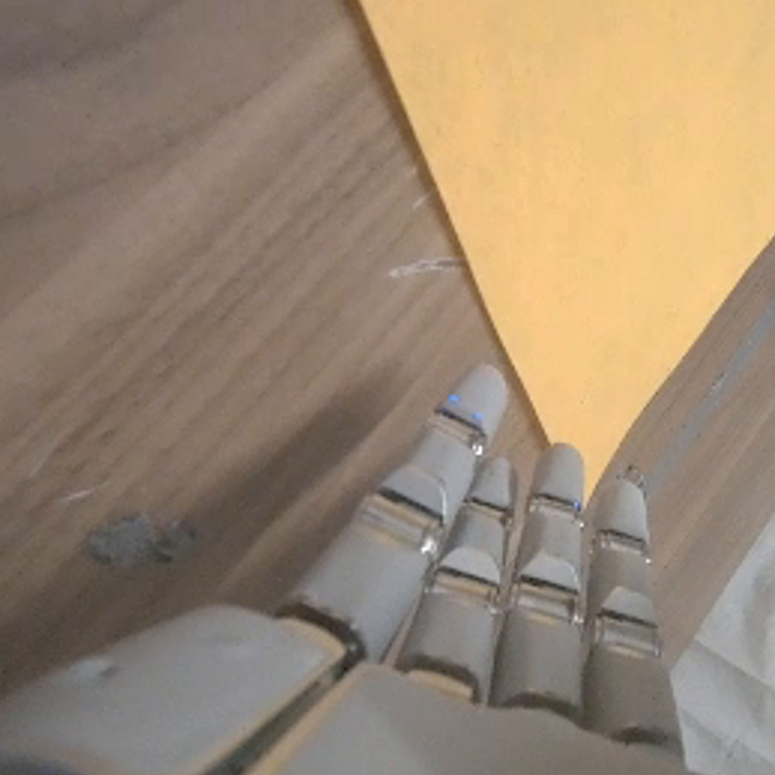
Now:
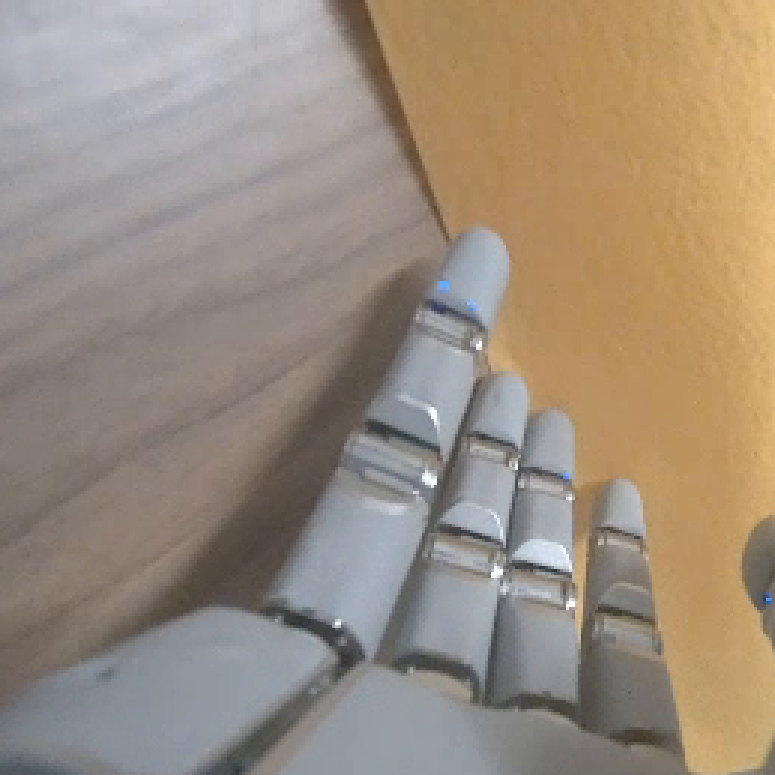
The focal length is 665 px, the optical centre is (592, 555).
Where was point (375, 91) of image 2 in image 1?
out of view
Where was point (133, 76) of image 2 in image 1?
out of view
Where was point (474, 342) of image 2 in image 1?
moved
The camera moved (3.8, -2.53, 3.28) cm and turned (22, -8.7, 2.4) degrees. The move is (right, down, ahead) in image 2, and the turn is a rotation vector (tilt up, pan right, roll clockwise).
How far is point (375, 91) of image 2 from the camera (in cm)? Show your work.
Same point in image 1: out of view, so can't triangulate
Depth ≈ 14.0 cm
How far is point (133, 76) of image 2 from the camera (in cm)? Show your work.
Same point in image 1: out of view, so can't triangulate
Depth ≈ 11.2 cm
